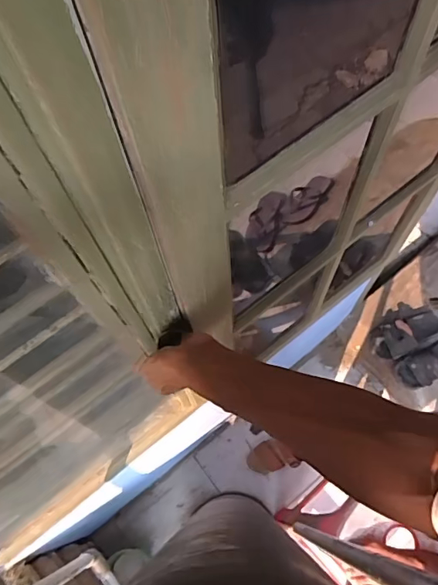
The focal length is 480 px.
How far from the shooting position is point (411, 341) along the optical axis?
1.54m

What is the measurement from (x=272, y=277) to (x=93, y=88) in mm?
1621

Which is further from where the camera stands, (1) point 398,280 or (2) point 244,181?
(1) point 398,280

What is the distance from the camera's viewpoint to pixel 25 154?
0.862 feet

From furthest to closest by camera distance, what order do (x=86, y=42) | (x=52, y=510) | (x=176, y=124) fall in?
(x=52, y=510), (x=176, y=124), (x=86, y=42)

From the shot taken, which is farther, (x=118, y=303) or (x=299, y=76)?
(x=299, y=76)

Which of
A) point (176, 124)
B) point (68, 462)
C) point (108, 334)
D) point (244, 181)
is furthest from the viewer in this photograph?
point (68, 462)

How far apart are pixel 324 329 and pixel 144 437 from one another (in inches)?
33.46

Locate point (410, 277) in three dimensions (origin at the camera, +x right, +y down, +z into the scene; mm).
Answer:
(668, -51, 1662)

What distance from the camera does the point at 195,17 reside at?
0.771 feet

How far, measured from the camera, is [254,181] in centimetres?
40.9

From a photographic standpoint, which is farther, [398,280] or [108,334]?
[398,280]

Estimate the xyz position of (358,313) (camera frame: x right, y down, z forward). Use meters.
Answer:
(0.483, 0.073, 1.659)

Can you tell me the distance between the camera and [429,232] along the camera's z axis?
1.88m

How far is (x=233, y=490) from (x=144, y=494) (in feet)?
0.92

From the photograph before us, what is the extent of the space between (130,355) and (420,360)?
117.3cm

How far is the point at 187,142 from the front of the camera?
305mm

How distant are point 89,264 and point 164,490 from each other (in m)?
1.29

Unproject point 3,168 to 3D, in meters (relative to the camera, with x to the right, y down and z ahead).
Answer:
(-0.115, -0.066, 0.265)

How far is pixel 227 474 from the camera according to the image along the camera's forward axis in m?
1.55

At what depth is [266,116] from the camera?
2307 millimetres

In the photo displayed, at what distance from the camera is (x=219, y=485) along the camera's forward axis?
5.026 feet

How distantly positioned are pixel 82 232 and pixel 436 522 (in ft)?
0.96
